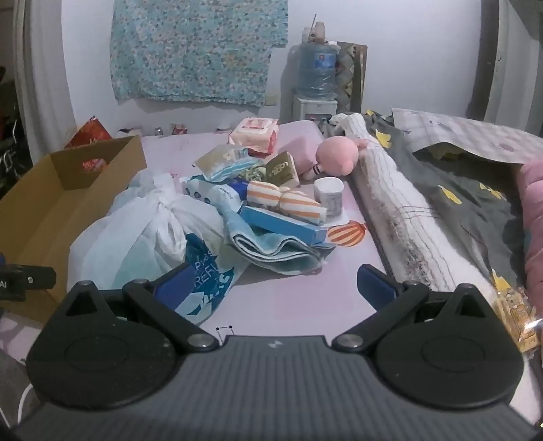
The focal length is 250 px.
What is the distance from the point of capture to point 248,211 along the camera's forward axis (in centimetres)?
39.2

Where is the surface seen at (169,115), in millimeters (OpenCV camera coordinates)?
(-763, -719, 1610)

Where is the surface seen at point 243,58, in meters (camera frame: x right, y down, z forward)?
(-0.229, -1.077, 1.498)

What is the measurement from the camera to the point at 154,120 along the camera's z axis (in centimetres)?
160.0

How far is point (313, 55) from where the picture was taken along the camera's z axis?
1.46 metres

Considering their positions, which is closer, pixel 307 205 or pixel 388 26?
pixel 307 205

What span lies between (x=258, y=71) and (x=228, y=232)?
1614 mm

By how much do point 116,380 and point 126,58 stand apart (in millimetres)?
1936

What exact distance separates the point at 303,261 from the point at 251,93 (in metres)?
1.59

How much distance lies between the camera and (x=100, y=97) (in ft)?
4.47

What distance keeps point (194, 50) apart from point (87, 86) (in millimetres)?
838

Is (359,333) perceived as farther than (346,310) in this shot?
No

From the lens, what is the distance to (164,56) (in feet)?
4.45

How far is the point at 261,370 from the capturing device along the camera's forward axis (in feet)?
0.16

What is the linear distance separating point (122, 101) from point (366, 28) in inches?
73.94

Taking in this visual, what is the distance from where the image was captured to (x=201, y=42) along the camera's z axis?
1366mm

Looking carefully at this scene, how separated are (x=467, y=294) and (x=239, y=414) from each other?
8.6 centimetres

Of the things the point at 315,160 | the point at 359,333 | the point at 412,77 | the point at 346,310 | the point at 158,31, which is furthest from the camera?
the point at 412,77

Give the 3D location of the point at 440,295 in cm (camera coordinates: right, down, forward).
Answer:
(6.2, 3.0, 7.8)

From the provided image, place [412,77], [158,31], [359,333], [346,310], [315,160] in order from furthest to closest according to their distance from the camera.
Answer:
[412,77], [158,31], [315,160], [346,310], [359,333]

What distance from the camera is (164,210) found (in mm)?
292

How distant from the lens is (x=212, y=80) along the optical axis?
5.053ft

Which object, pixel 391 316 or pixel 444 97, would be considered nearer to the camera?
pixel 391 316
